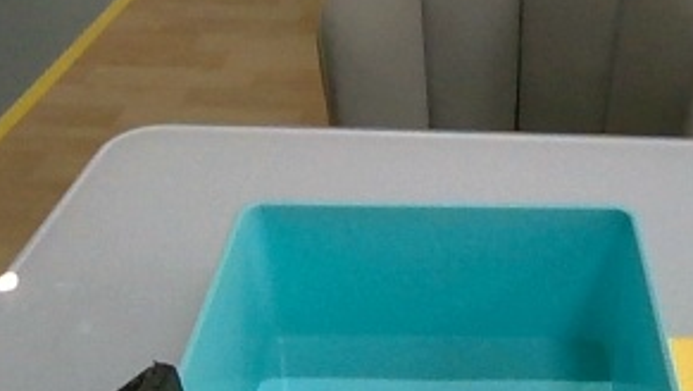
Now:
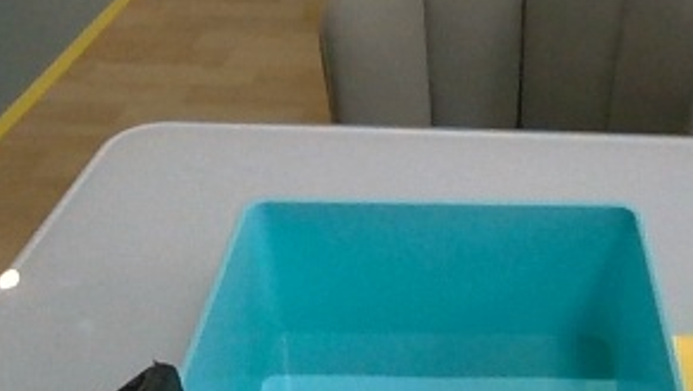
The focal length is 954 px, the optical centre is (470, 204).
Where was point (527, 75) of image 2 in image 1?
[525, 77]
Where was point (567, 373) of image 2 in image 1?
[564, 375]
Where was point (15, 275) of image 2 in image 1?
[13, 278]
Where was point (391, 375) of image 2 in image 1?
[388, 377]
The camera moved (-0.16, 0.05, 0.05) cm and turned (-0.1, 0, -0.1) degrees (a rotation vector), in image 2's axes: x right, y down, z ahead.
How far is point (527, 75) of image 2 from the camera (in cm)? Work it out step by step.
Same point in image 1: (525, 77)
Lens distortion: small
Corrected for the turn = (525, 77) rotated by (0.1, 0, 0.1) degrees = (525, 75)
Disparity in x = 525 − 527 = -2 px, too small to triangulate
Estimated depth ≈ 100.9 cm
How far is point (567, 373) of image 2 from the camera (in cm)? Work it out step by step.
Same point in image 1: (564, 375)
Lens distortion: small
Corrected for the turn = (564, 375) rotated by (0.1, 0, 0.1) degrees = (564, 373)
Disparity in x = 564 − 567 = -3 px, too small to triangulate
Estimated depth ≈ 60.6 cm
